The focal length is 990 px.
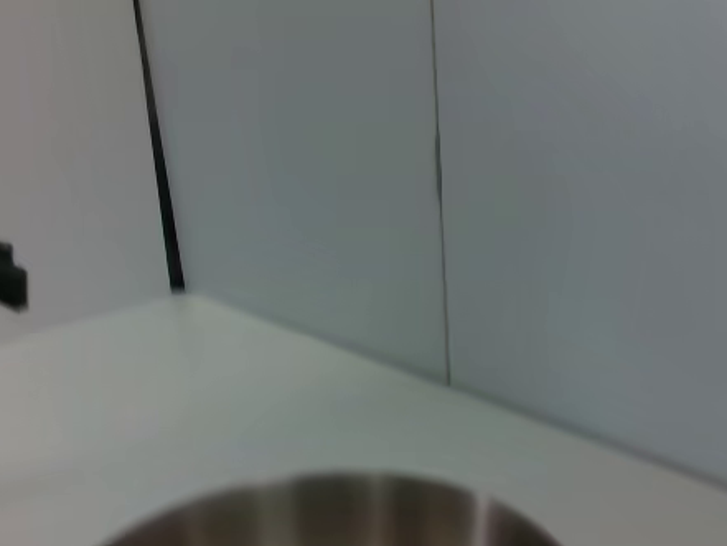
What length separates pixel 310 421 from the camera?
75.3cm

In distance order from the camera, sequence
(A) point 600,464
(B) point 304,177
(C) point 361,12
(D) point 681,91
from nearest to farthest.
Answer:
(D) point 681,91 → (A) point 600,464 → (C) point 361,12 → (B) point 304,177

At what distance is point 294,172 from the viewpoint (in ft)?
2.903

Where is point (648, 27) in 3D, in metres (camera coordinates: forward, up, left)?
(0.582, 0.140, -0.162)

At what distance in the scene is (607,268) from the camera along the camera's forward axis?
0.649 m

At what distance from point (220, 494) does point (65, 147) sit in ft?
1.950

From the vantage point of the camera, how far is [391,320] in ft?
2.744

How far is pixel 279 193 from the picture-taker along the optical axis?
91.3 centimetres

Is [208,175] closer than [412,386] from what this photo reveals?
No

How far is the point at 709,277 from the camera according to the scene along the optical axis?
0.593 meters

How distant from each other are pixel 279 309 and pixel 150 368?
14.6cm

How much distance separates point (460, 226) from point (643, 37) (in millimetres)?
207

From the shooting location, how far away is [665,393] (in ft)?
2.103

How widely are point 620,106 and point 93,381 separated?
501mm

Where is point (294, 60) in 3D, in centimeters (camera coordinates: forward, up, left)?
(84.3, 17.8, 5.8)

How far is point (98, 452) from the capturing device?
72.7 cm

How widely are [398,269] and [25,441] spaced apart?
1.046 ft

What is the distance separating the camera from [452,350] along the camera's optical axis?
2.582 feet

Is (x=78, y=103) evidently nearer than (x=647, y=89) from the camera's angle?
No

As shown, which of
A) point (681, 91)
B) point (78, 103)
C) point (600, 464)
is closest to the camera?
point (681, 91)

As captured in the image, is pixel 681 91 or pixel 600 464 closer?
pixel 681 91

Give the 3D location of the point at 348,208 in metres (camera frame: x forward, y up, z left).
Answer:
(0.841, 0.054, 0.013)

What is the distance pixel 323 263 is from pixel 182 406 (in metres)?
0.185
